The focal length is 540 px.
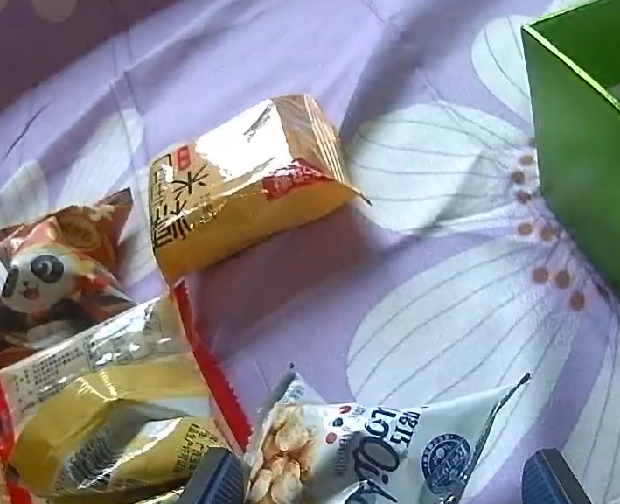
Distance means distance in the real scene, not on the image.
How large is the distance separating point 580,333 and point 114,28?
1.483 feet

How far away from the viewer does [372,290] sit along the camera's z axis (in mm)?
187

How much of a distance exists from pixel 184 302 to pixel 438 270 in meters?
0.095

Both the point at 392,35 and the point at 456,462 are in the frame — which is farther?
the point at 392,35

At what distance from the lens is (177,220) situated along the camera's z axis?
0.652 feet

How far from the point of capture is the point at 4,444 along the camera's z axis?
171 mm

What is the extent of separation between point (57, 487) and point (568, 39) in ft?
0.608

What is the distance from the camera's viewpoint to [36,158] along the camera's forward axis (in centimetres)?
33.0

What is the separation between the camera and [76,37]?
1.494ft

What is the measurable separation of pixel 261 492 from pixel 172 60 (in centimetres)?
29.9

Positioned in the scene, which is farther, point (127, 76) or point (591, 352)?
point (127, 76)

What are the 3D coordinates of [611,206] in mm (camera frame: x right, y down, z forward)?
(78, -14, 125)

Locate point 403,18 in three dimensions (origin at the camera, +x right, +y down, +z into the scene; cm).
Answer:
(4.5, -12.2, 25.8)

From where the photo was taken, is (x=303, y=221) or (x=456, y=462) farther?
(x=303, y=221)

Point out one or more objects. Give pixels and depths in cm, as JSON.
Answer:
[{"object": "crumpled gold packet", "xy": [106, 445], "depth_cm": 12.6}, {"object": "white popcorn packet", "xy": [386, 471], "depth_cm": 10.4}, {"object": "panda-faced orange packet", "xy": [53, 265], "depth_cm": 20.5}, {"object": "orange-gold flat packet", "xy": [236, 192], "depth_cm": 19.7}]

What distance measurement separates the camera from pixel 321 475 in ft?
0.351

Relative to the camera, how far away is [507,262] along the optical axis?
6.77 inches

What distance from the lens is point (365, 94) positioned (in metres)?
0.237
